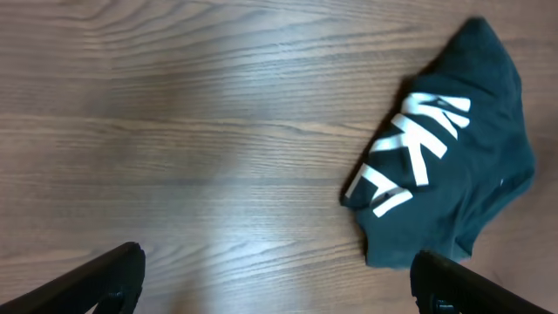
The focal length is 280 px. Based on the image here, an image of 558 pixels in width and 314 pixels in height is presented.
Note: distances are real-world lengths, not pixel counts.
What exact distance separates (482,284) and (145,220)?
353 mm

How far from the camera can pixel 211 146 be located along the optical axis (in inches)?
13.13

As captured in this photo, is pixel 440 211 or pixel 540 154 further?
pixel 540 154

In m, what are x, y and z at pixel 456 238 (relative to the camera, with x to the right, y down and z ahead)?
(0.223, 0.102, 0.357)

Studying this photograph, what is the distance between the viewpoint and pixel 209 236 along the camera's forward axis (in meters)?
0.366

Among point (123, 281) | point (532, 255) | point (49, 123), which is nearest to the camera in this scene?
point (123, 281)

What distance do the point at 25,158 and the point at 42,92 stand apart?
0.075 m

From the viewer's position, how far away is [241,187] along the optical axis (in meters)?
0.354

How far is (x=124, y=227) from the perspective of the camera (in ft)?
1.122

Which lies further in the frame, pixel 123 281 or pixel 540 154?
pixel 540 154

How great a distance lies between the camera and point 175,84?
0.307 metres

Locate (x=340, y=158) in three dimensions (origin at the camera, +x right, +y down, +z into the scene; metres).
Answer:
(0.078, 0.000, 0.368)

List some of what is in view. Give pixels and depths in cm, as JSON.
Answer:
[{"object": "clothes", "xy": [445, 157], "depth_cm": 32.2}]

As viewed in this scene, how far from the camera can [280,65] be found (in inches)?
12.66

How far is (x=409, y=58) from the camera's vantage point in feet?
1.137

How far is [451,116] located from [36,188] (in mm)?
472

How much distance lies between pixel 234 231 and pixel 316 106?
0.625ft

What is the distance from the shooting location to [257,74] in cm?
32.0
